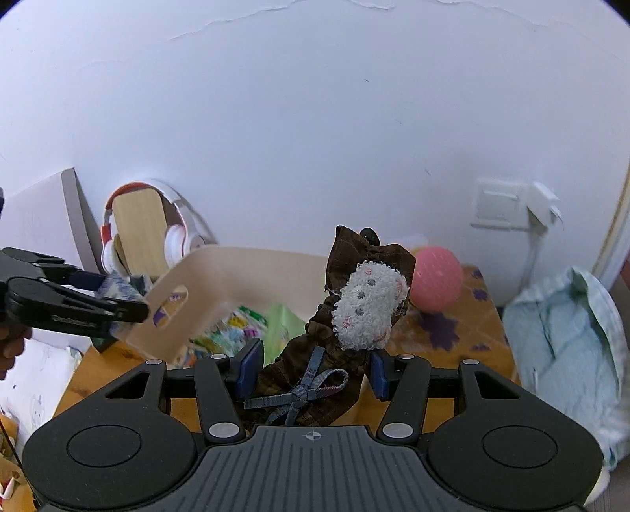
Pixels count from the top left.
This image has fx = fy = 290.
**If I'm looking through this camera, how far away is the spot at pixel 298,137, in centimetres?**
It's 40.3 centimetres away.

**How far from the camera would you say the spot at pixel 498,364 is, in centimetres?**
I'd say 34.7 centimetres.

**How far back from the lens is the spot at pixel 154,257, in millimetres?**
499 millimetres.

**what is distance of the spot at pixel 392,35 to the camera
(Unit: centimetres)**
It's roughly 29.0 centimetres from the lens.

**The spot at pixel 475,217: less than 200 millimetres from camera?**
No

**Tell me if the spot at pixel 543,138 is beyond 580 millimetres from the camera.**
No

